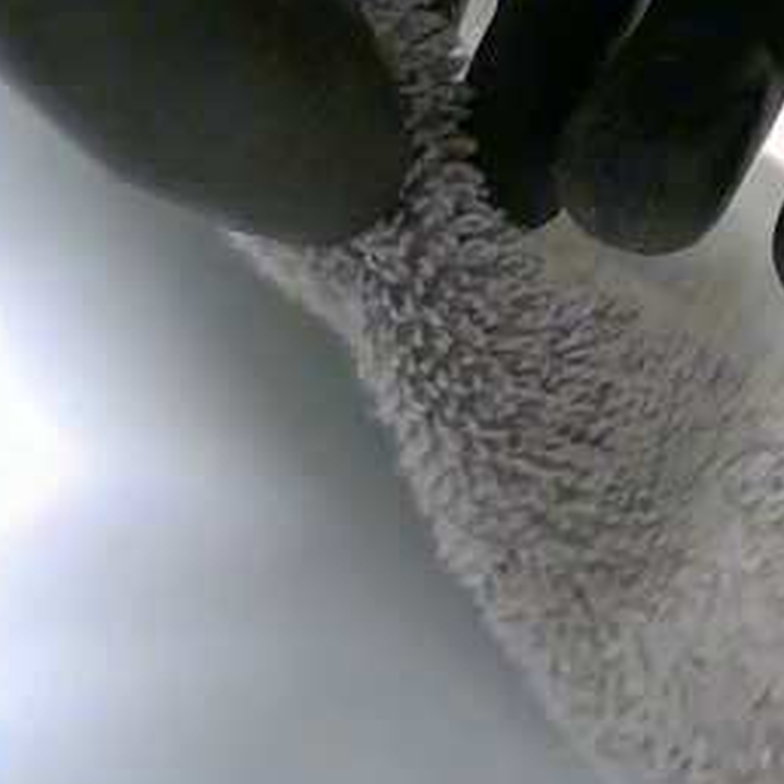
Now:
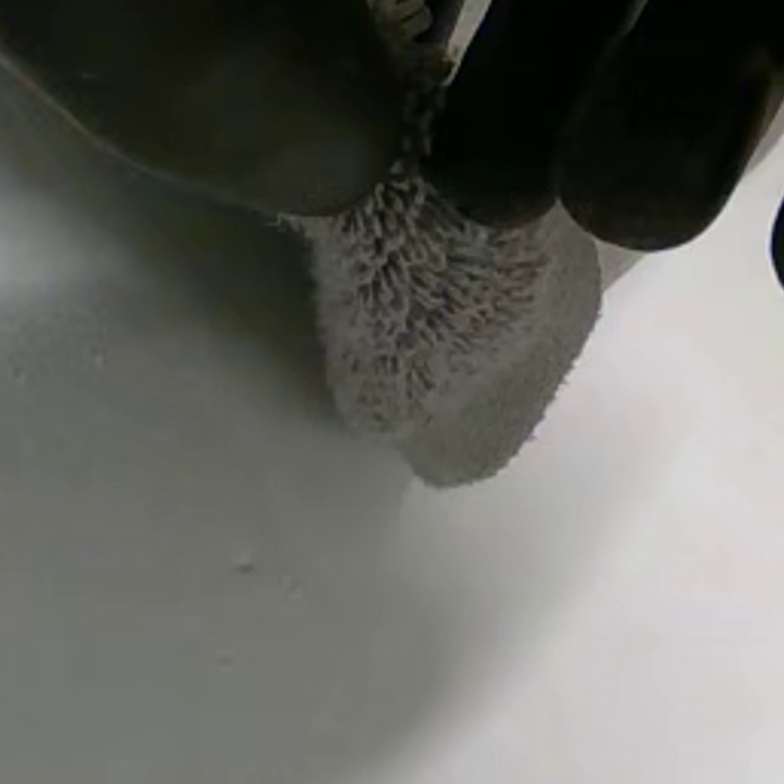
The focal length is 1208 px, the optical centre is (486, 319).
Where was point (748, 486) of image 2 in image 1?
out of view
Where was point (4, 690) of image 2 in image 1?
out of view
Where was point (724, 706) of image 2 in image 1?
out of view
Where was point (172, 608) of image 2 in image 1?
out of view
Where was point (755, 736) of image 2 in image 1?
out of view
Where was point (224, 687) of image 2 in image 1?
out of view
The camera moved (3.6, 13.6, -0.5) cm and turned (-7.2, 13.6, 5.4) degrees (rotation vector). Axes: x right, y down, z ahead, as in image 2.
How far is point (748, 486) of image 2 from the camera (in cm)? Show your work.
Match in image 1: out of view, so can't triangulate
Estimated depth ~ 28.4 cm
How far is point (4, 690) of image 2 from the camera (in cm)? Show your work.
Match in image 1: out of view, so can't triangulate
Estimated depth ~ 13.9 cm
